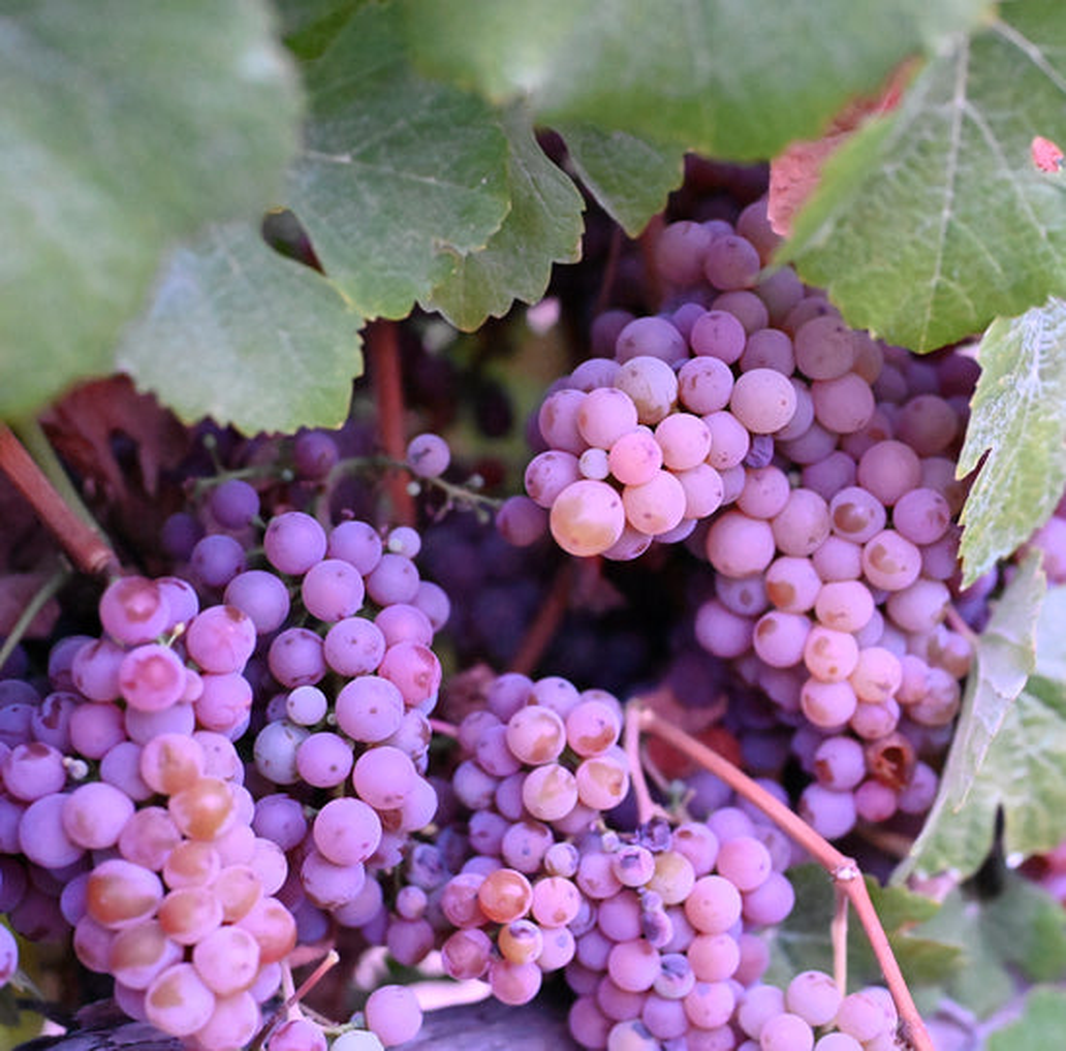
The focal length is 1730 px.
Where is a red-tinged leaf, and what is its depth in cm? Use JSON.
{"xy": [820, 150], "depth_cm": 36.4}
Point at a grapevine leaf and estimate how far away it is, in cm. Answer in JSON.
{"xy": [995, 677], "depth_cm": 39.8}
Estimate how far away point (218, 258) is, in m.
0.331
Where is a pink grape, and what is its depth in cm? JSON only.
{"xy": [588, 518], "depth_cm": 35.9}
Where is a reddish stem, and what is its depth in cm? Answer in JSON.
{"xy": [390, 414], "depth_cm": 44.1}
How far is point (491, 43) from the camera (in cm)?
29.9
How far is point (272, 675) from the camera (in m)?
0.366
